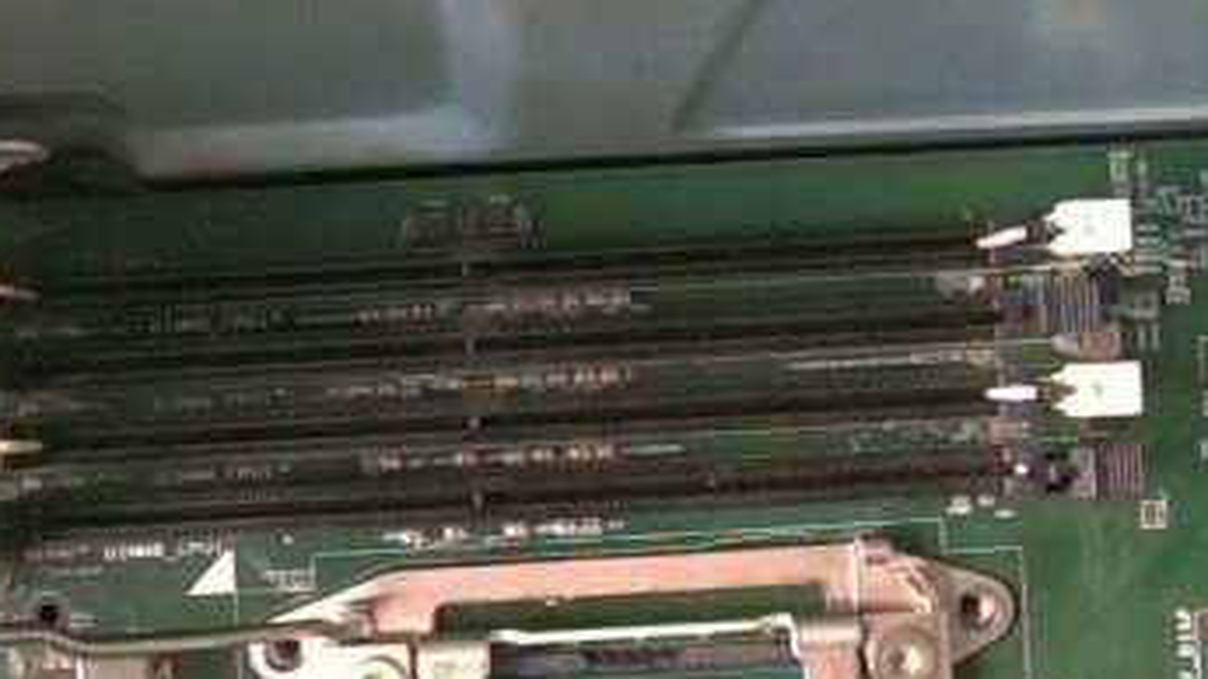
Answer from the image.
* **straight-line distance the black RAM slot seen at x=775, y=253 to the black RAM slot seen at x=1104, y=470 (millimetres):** 50
